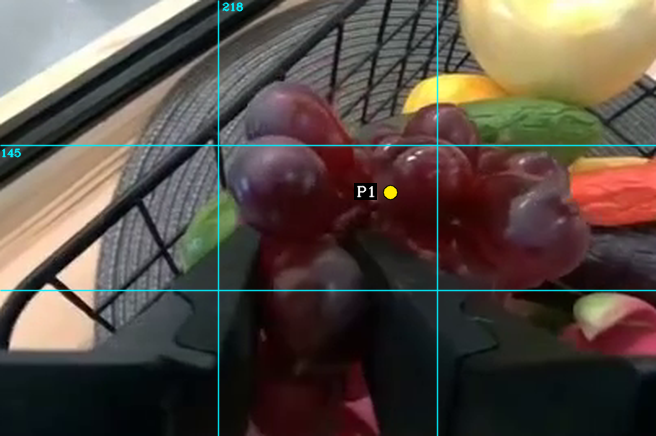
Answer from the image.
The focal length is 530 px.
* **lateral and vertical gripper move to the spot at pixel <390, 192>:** right by 1.4 centimeters; up by 1.4 centimeters
